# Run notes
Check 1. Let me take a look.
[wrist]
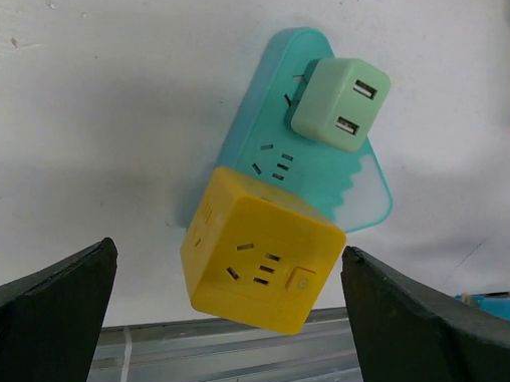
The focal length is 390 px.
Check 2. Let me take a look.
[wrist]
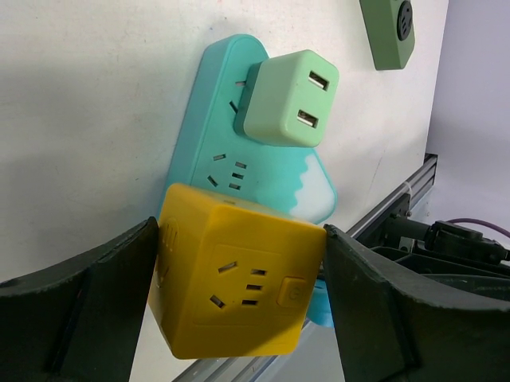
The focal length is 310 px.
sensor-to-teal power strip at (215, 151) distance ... 165 mm.
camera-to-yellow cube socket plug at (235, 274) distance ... 115 mm.
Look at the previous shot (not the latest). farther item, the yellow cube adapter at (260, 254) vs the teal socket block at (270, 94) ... The teal socket block.
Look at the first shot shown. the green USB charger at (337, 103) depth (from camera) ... 181 mm.
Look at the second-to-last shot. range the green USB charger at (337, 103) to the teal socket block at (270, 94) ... 47 mm.
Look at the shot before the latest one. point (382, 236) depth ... 354 mm.
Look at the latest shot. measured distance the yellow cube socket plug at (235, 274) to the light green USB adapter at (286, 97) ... 77 mm.
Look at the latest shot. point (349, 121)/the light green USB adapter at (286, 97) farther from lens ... Point (349, 121).
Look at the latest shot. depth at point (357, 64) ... 326 mm.
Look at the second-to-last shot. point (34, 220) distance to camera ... 209 mm.
